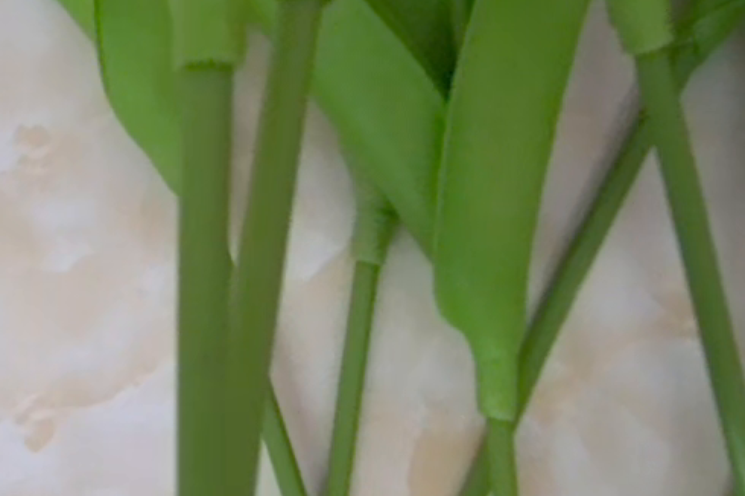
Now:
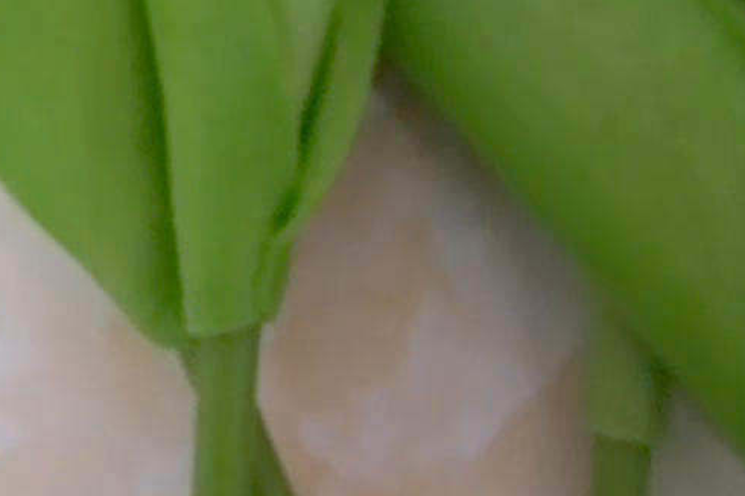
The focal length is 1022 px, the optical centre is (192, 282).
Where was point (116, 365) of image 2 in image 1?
[142, 220]
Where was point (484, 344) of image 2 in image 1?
[315, 226]
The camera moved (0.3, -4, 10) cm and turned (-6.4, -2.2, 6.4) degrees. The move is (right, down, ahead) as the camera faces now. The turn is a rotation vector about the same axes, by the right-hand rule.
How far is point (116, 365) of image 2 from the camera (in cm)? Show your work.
Match in image 1: (142, 220)
Lens distortion: small
Corrected for the turn = (142, 220) rotated by (6.4, 2.2, -6.4) degrees = (168, 108)
Shift in y = 108 - 365 = -257 px
Pixels from centre = 108 - 282 = -174 px
Depth = (focal length · move down - pixels from centre · move ahead) / shift = (1022 · (-4) - (-174) · 10) / (-257) = (-4088 - (-1740)) / (-257) = -2348 / (-257) = 9.1 cm
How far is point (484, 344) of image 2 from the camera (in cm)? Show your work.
Match in image 1: (315, 226)
Lens distortion: small
Corrected for the turn = (315, 226) rotated by (6.4, 2.2, -6.4) degrees = (343, 94)
Shift in y = 94 - 344 = -250 px
Pixels from centre = 94 - 282 = -188 px
Depth = (focal length · move down - pixels from centre · move ahead) / shift = (1022 · (-4) - (-188) · 10) / (-250) = (-4088 - (-1880)) / (-250) = -2208 / (-250) = 8.8 cm
